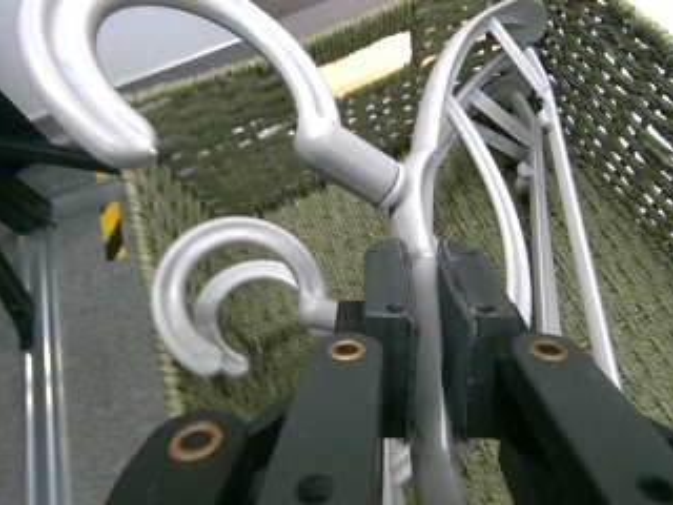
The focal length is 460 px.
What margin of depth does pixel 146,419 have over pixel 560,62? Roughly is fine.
65 cm
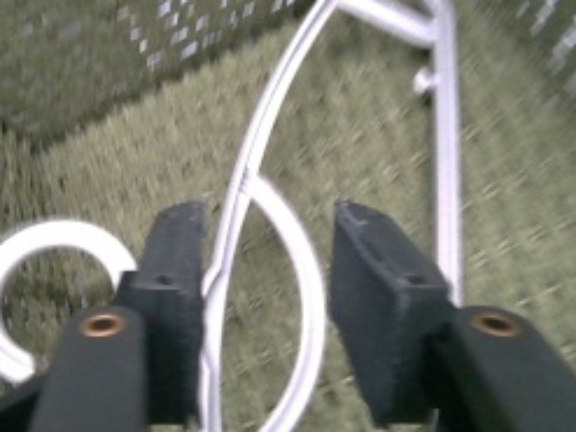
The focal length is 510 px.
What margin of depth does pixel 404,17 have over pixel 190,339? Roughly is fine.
17 cm
